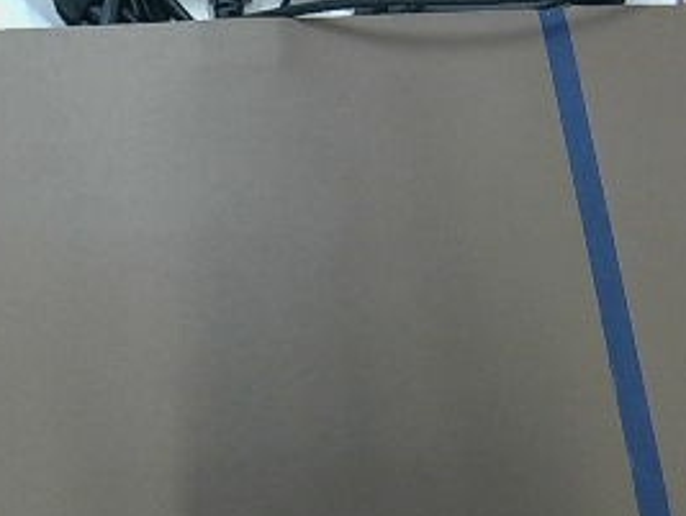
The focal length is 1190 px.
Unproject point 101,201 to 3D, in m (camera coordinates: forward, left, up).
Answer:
(0.404, 0.083, 0.020)

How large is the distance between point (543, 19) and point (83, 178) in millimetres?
182

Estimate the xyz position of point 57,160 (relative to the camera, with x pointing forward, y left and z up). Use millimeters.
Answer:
(409, 100, 34)

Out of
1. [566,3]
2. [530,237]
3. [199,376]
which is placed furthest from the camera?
[566,3]

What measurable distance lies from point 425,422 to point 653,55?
16.9 cm

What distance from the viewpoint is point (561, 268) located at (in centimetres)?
41.3

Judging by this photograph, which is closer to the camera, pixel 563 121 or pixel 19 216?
pixel 19 216

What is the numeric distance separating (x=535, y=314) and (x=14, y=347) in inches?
6.80

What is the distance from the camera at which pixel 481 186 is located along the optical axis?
42.2cm

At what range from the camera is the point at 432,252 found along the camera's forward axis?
410 mm

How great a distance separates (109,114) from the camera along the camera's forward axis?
418 millimetres

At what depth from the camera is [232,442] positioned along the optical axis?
375 mm

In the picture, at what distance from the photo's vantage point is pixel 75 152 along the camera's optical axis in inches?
16.17

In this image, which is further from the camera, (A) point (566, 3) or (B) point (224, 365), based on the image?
(A) point (566, 3)

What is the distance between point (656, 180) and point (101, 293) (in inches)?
7.78

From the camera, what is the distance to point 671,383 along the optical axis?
1.310ft

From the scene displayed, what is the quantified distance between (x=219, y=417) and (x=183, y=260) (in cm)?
5.6

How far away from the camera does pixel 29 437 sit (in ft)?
1.21

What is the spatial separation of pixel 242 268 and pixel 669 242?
0.481 ft

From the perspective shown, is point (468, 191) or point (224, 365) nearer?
point (224, 365)

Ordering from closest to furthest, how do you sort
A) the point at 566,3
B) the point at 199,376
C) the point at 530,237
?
the point at 199,376 → the point at 530,237 → the point at 566,3

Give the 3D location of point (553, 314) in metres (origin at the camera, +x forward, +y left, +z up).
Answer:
(0.405, -0.069, -0.019)

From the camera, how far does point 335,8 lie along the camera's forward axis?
1.440ft
